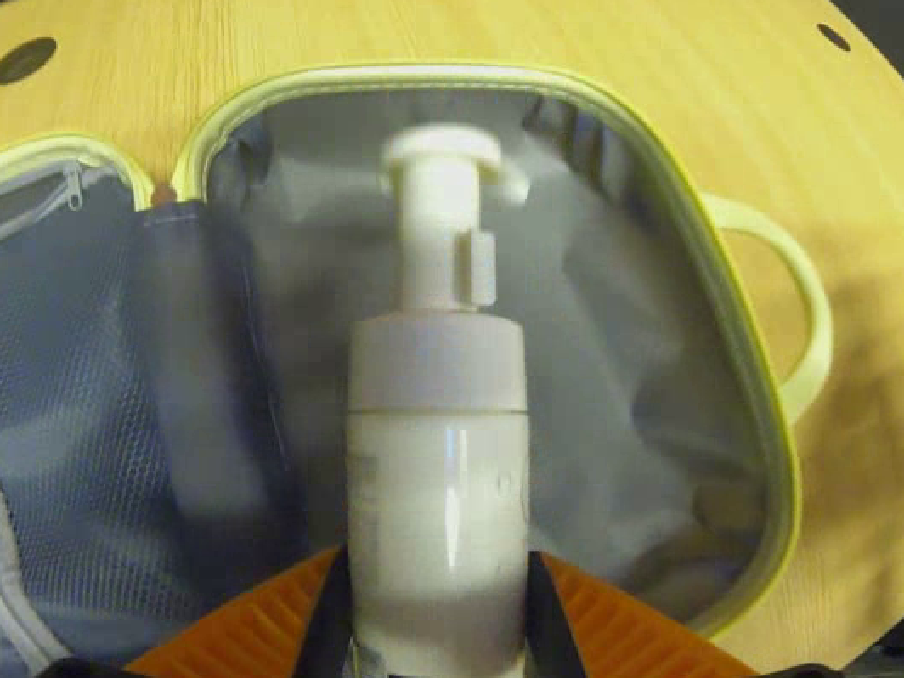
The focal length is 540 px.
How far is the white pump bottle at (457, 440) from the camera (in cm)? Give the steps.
Actual span ~ 4.3 cm
Endpoints: (347, 440), (529, 440)
Span in the image = 529 - 347 = 182 px
Distance from the camera = focal length * actual span / span in the image = 540 * 4.3 / 182 = 12.8 cm
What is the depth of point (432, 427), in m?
0.119
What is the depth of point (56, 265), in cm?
19.6
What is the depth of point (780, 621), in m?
0.255
